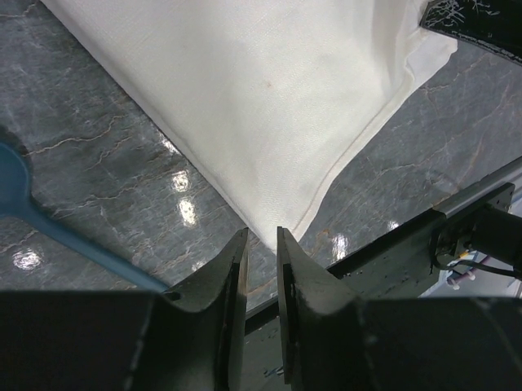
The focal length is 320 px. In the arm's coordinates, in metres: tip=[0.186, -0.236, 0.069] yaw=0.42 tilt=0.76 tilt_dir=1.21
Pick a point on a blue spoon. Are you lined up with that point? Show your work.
Blue spoon: at (15, 178)
Spot straight below the gripper: (206, 196)
Error right in the image ~ -0.090 m
Error up in the image ~ 0.030 m
Image right, in the arm's axes = (cos(yaw), sin(yaw)) = (cos(0.42), sin(0.42)) = (0.913, 0.408)
Image up, in the arm's axes = (-sin(yaw), cos(yaw)) = (-0.408, 0.913)
Move = error right * image right + error up * image up = -0.090 * (0.913, 0.408) + 0.030 * (-0.408, 0.913) = (-0.094, -0.009) m
Goal = tip + move = (0.186, -0.236) + (-0.094, -0.009) = (0.092, -0.245) m
Length of the move = sqrt((-0.094)**2 + (-0.009)**2) = 0.094 m
Lined up (within 0.02 m)? 0.094 >= 0.02, so no
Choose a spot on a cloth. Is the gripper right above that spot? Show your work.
Cloth: at (269, 91)
Spot straight below the gripper: (206, 196)
Error right in the image ~ 0.044 m
Error up in the image ~ 0.060 m
Image right, in the arm's axes = (cos(yaw), sin(yaw)) = (cos(0.42), sin(0.42)) = (0.913, 0.408)
Image up, in the arm's axes = (-sin(yaw), cos(yaw)) = (-0.408, 0.913)
Move = error right * image right + error up * image up = 0.044 * (0.913, 0.408) + 0.060 * (-0.408, 0.913) = (0.016, 0.073) m
Goal = tip + move = (0.186, -0.236) + (0.016, 0.073) = (0.202, -0.163) m
Length of the move = sqrt(0.016**2 + 0.073**2) = 0.075 m
Lined up (within 0.02 m)? 0.075 >= 0.02, so no
